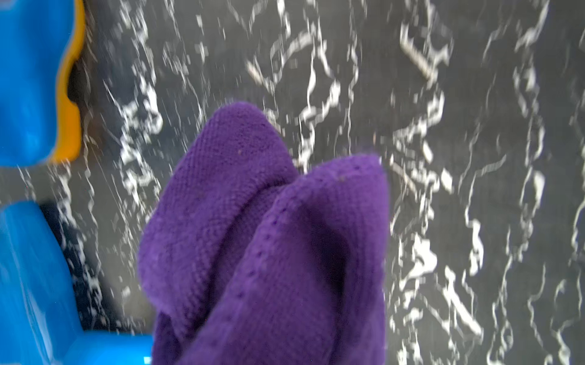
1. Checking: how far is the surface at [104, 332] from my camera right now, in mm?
267 millimetres.
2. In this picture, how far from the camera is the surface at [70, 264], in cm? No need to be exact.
27 centimetres.
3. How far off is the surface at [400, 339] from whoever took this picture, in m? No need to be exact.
0.23 metres.
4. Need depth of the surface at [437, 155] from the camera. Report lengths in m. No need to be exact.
0.22 metres.
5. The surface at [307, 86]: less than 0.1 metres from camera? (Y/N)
N.
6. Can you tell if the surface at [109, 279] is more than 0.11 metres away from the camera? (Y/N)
Y.
